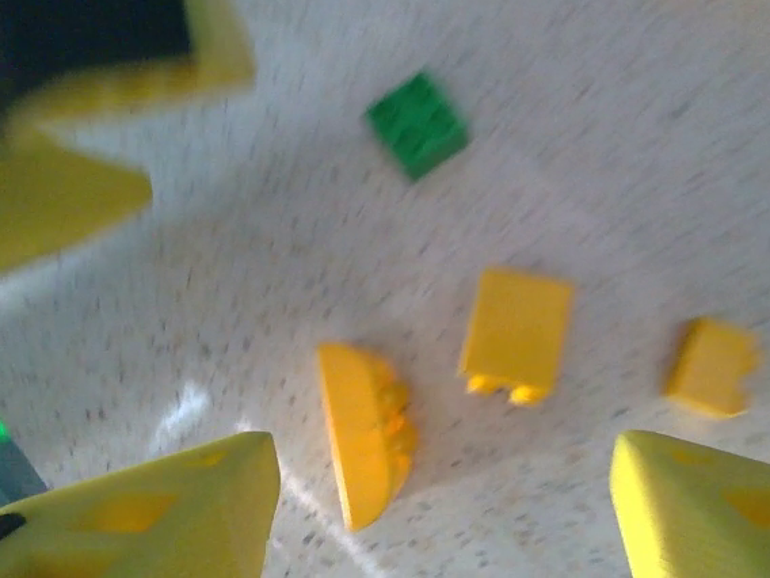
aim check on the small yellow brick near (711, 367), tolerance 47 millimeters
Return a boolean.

False

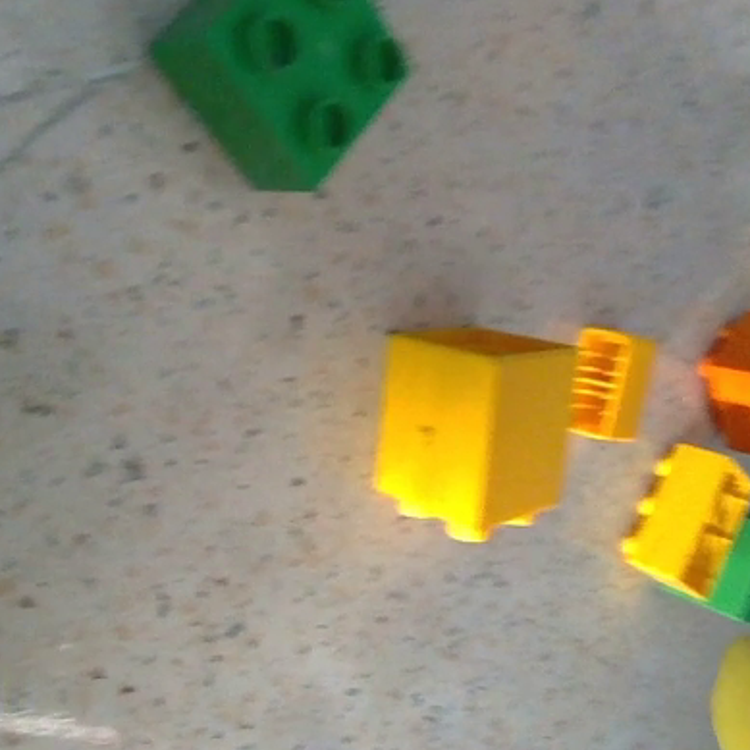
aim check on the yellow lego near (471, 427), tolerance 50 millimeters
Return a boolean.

True

